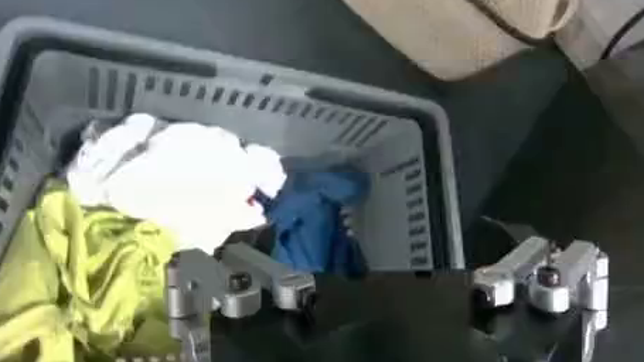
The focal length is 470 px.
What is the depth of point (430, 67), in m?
0.818
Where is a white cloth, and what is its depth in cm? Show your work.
Position in the image: (177, 174)
Edge pixels: (94, 140), (262, 214)
Apparent size = √((262 − 94)² + (214 − 140)²) = 184 px
Real size ≈ 19.2 cm
Depth = focal length × real size ÷ apparent size = 470 × 19.2 ÷ 184 = 49.0 cm
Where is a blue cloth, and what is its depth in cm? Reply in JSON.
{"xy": [314, 246], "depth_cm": 56.4}
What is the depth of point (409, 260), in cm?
52.0
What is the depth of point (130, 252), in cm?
43.4
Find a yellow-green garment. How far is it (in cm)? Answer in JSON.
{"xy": [72, 311], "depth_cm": 38.1}
